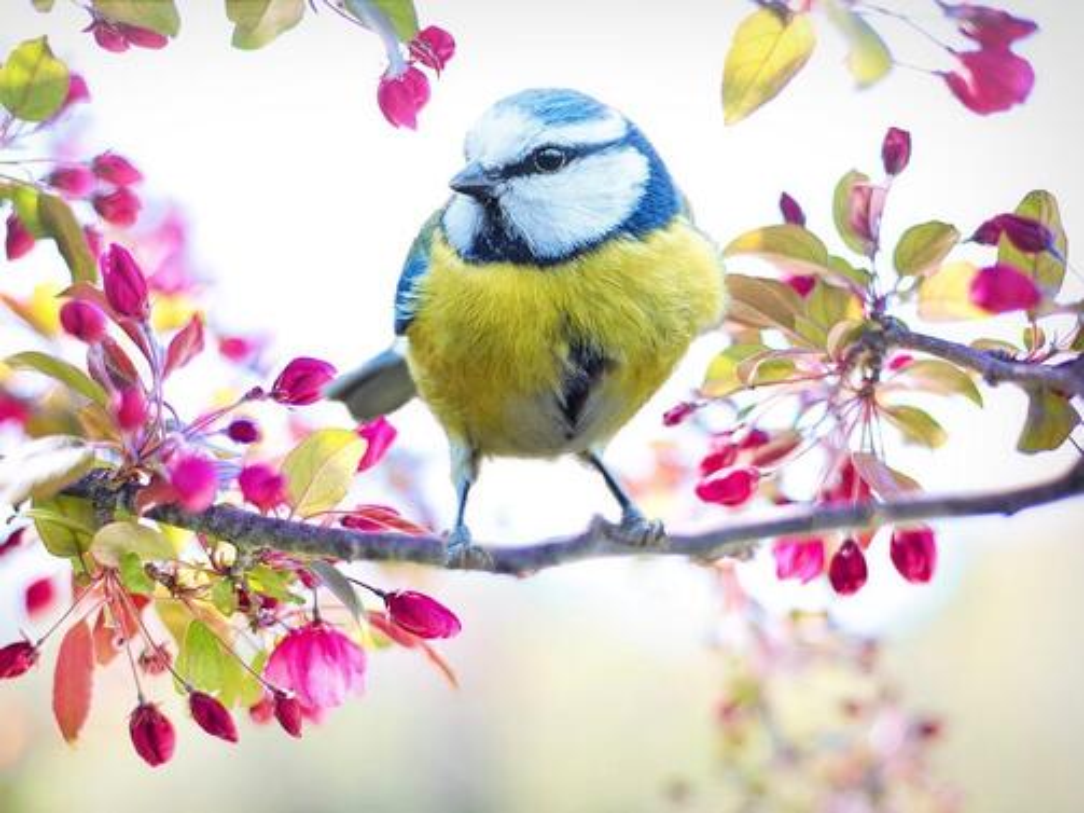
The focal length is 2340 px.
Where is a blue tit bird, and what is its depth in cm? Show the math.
Location: (544, 292)
Edges: (449, 546), (621, 115)
Apparent span = sqrt((621 - 449)^2 + (546 - 115)^2) = 464 px
Physical span ≈ 9.1 cm
Distance = focal length * physical span / apparent span = 2340 * 9.1 / 464 = 45.9 cm
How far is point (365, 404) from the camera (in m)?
0.508
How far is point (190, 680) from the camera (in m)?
0.366
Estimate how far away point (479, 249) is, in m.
0.461
